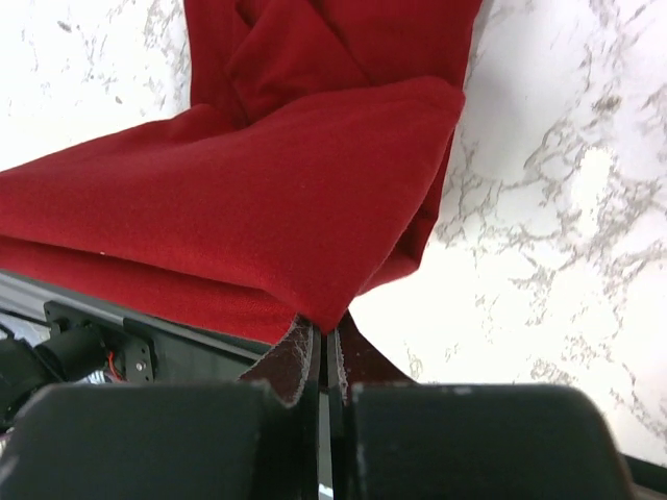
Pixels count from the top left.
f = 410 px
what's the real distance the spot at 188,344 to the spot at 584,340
37.7cm
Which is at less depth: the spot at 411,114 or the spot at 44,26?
the spot at 411,114
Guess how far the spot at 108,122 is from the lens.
40.2cm
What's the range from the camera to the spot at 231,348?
43.0cm
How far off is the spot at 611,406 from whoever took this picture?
27.5cm
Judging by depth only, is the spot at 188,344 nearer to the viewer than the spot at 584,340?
no
